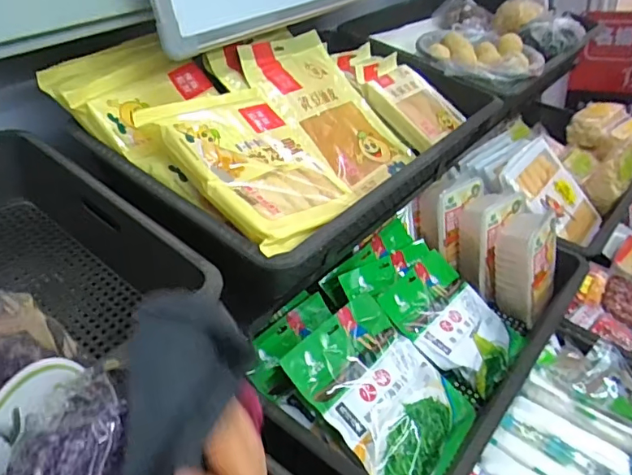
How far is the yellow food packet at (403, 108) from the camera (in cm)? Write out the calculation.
Endpoints: (366, 61), (443, 137)
Actual span ~ 18.9 cm
Span in the image = sqrt((443 - 366)**2 + (137 - 61)**2) = 108 px
Focal length ~ 520 px
Depth = focal length * actual span / span in the image = 520 * 18.9 / 108 = 91.0 cm
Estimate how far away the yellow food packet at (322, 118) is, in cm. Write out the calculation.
Endpoints: (259, 42), (376, 187)
Actual span ~ 28.8 cm
Span in the image = sqrt((376 - 259)**2 + (187 - 42)**2) = 186 px
Depth = focal length * actual span / span in the image = 520 * 28.8 / 186 = 80.5 cm
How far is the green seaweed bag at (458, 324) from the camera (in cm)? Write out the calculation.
Endpoints: (376, 283), (489, 396)
Actual span ~ 25.5 cm
Span in the image = sqrt((489 - 376)**2 + (396 - 283)**2) = 160 px
Depth = focal length * actual span / span in the image = 520 * 25.5 / 160 = 82.9 cm
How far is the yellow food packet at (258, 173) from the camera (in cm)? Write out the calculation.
Endpoints: (164, 104), (299, 244)
Actual span ~ 24.5 cm
Span in the image = sqrt((299 - 164)**2 + (244 - 104)**2) = 194 px
Depth = focal length * actual span / span in the image = 520 * 24.5 / 194 = 65.7 cm
